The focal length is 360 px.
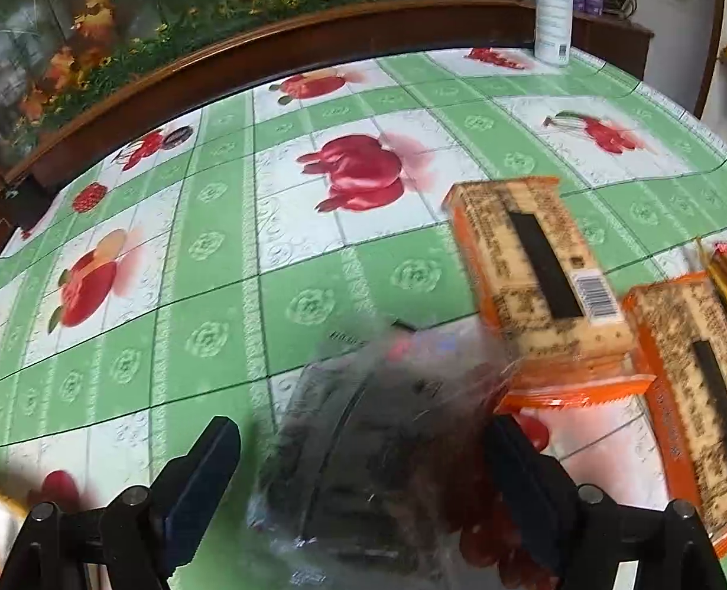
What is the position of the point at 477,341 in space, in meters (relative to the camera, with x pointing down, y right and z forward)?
(0.018, 0.044, 0.137)

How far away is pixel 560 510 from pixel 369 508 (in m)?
0.050

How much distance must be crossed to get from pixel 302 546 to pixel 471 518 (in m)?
0.055

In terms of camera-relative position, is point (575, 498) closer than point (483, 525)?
Yes

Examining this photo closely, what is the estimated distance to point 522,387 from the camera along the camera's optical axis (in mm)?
111

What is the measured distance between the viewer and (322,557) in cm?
8.0

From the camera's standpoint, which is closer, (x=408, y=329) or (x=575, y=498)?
(x=575, y=498)

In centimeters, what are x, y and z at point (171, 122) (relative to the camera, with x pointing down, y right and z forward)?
(-20.8, -22.5, 35.3)

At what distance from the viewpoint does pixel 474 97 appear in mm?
272

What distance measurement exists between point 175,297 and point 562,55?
46.6cm

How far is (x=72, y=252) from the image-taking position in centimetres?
23.8

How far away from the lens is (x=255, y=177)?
0.236 m

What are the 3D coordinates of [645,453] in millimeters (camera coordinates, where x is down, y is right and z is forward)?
(58, 107, 97)

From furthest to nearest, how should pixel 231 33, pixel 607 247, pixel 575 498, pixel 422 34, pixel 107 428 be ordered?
pixel 422 34 > pixel 231 33 > pixel 607 247 > pixel 107 428 > pixel 575 498

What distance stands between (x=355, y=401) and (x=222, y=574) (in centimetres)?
8.3

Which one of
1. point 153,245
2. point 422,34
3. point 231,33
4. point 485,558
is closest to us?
point 485,558

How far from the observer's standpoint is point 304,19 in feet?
2.566

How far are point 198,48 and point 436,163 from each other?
98.7cm

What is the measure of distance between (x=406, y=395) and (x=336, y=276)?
7.5cm

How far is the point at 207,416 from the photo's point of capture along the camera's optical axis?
135 mm

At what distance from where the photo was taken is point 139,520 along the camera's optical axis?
58mm

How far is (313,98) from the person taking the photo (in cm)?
30.8

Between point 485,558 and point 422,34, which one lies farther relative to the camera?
point 422,34
